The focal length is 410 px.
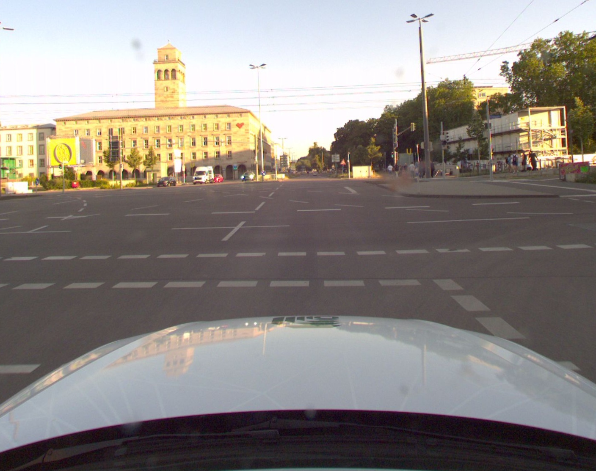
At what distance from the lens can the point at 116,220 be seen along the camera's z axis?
13069mm

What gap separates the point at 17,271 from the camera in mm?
6606

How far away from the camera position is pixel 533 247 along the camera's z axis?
7.20 m

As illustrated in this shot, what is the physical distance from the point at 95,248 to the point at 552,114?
6415cm

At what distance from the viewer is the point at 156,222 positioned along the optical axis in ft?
39.5

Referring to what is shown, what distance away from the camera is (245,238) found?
352 inches

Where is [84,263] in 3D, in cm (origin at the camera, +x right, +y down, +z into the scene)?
(-360, 43, 714)

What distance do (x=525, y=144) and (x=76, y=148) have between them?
6870 cm

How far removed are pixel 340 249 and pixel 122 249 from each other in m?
4.26

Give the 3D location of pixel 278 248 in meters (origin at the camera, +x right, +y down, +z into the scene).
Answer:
(-0.36, 0.20, 7.66)

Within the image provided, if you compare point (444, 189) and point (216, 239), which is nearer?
point (216, 239)

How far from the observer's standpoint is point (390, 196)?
17.7 meters

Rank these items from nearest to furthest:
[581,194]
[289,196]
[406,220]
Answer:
1. [406,220]
2. [581,194]
3. [289,196]

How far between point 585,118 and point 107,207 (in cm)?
3939

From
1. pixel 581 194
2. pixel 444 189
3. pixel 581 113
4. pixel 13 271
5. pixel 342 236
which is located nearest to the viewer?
pixel 13 271

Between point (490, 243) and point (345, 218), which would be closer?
point (490, 243)

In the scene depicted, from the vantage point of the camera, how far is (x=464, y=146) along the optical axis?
68.4m

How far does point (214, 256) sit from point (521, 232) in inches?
240

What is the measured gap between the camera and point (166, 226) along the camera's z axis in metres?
11.1

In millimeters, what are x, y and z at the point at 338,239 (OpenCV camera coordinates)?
(819, 46, 8432)

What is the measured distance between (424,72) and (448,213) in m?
28.0

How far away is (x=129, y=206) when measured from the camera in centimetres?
1793

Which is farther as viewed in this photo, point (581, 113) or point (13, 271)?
point (581, 113)
